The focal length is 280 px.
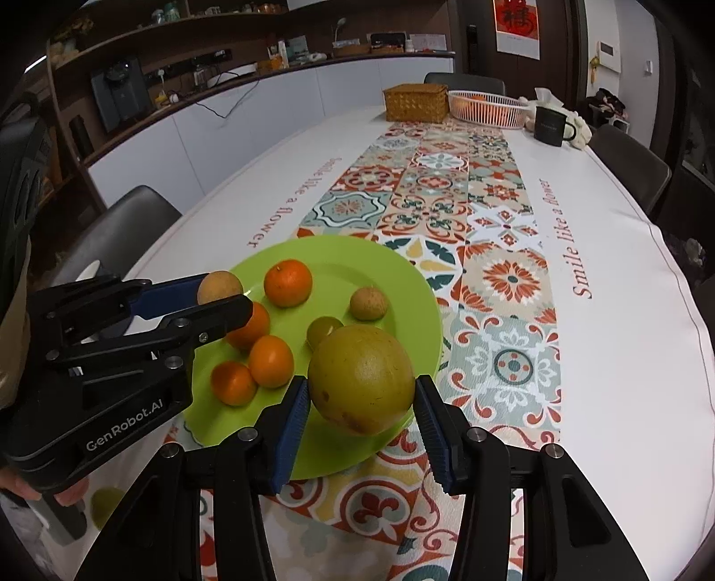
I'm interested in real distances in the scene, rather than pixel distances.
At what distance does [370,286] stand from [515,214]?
0.224m

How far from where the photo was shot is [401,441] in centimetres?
16.0

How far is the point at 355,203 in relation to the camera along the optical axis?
34.6 cm

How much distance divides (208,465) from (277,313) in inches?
7.03

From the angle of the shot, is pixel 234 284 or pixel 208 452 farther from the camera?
pixel 234 284

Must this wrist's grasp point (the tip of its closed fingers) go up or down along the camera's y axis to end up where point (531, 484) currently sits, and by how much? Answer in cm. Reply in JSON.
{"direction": "down", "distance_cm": 1.7}

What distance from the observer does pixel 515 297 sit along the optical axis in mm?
217

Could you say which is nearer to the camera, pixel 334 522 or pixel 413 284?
pixel 334 522

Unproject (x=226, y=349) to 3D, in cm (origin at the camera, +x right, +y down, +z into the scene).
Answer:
(-11.5, 3.5, 21.4)

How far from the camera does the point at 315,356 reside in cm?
11.4

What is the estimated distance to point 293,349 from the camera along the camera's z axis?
8.23 inches

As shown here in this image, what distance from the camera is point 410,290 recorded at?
0.212 metres

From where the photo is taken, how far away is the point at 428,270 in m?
0.250

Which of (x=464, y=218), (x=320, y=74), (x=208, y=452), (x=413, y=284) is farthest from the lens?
(x=320, y=74)

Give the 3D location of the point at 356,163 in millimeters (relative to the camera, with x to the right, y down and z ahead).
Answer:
(-9, -254, 439)

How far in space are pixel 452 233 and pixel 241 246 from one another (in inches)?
10.10

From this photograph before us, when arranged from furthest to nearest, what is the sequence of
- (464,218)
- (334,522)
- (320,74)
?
(320,74), (464,218), (334,522)

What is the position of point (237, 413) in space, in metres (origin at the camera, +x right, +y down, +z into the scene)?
(-0.088, 0.075, 0.173)

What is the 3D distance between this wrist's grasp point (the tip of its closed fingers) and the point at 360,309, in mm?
84

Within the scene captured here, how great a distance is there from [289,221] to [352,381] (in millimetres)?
295

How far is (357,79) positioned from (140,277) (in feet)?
5.842

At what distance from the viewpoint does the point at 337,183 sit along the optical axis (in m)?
0.395

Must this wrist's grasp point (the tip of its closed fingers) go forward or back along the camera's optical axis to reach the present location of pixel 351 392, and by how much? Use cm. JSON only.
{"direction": "back", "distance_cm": 3.1}

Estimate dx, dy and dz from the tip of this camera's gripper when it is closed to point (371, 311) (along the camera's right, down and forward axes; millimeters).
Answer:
(6, -34, 75)

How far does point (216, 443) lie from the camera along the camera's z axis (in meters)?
0.149

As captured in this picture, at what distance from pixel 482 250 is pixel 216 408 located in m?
0.279

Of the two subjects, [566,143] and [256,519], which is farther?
[566,143]
